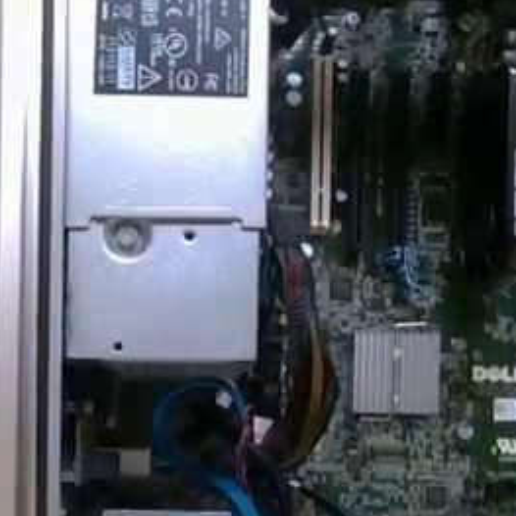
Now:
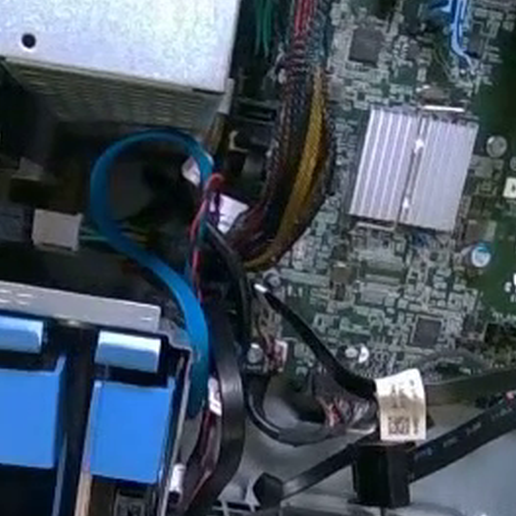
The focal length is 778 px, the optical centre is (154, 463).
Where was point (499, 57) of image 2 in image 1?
[445, 281]
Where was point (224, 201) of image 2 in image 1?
[255, 420]
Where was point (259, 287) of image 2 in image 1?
[293, 482]
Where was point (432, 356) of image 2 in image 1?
[444, 515]
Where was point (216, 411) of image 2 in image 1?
out of view
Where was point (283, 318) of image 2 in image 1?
[314, 503]
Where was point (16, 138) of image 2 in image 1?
[101, 402]
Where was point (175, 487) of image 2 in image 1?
out of view
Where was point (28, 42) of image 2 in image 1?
[117, 347]
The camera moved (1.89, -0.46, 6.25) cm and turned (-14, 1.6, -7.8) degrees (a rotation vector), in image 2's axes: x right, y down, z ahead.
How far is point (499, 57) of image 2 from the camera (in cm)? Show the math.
In image 1: (445, 281)
Lens distortion: too large to triangulate
Depth by eye ≈ 30.1 cm
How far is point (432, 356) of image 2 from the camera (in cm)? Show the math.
In image 1: (444, 515)
Lens distortion: small
With the camera's turn undone = (444, 515) rotated by (14, -1.6, 7.8) degrees = (425, 362)
Disparity in x = 425 - 432 = -7 px, too small to triangulate
Depth by eye ≈ 33.5 cm
